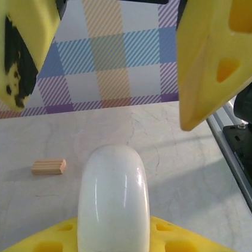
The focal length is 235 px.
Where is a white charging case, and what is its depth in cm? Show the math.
Position in the image: (113, 203)
Opposite edges: (77, 215), (149, 215)
Size in the image = 149 − 77 = 72 px
True size ≈ 2.0 cm
Distance from the camera = focal length × true size ÷ size in the image = 235 × 2.0 ÷ 72 = 6.5 cm
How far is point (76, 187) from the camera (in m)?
0.405
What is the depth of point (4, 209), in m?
0.388
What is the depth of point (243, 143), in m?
0.390
